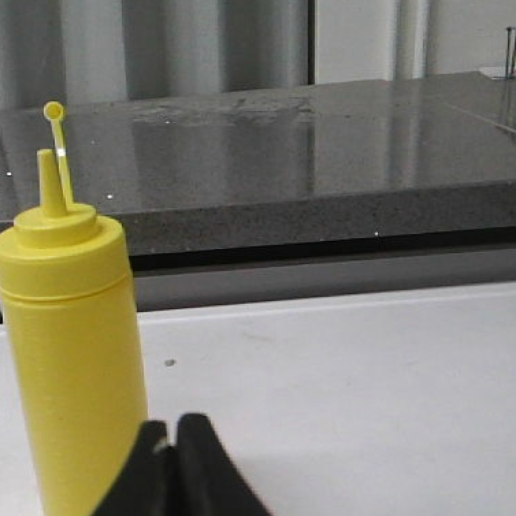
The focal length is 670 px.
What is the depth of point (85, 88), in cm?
115.0
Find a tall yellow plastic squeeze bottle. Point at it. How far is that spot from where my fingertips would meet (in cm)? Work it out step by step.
Where the fingertips would meet: pixel (190, 469), depth ≈ 11.7 cm
Tall yellow plastic squeeze bottle: pixel (63, 275), depth ≈ 28.8 cm
Ahead = object depth − fingertip depth = 28.8 − 11.7 = 17.1 cm
Right of the fingertips ≈ -5.0 cm
Down from the fingertips ≈ -3.5 cm
Straight-line distance = √(ahead² + right² + down²) = √(17.1² + (-5.0)² + (-3.5)²) = 18.2 cm
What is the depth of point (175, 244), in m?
0.583
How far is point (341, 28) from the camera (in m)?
1.074
